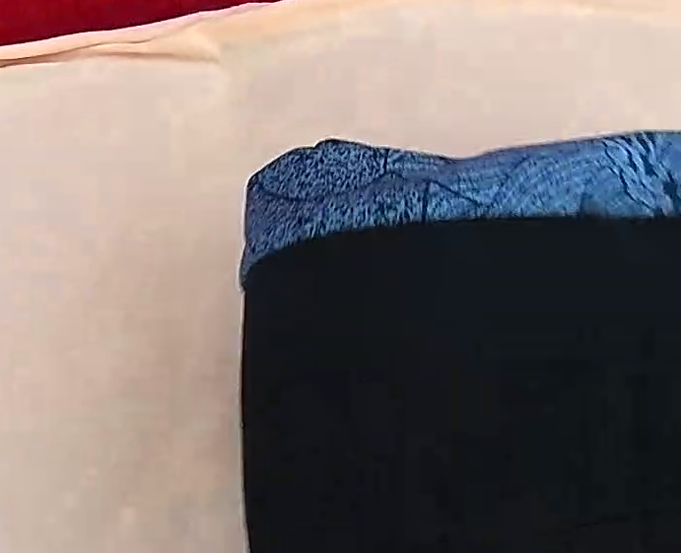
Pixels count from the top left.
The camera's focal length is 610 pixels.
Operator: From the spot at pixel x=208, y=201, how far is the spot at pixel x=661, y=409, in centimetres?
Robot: ~23.2 cm.
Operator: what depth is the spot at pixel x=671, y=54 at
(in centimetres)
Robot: ~33.0 cm.
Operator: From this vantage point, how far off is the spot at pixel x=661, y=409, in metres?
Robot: ~0.166 m.
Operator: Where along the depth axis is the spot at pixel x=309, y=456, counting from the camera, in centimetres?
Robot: ~17.4 cm.
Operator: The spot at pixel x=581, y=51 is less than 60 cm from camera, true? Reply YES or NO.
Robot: YES.
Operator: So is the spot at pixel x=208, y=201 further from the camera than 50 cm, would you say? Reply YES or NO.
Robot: NO.
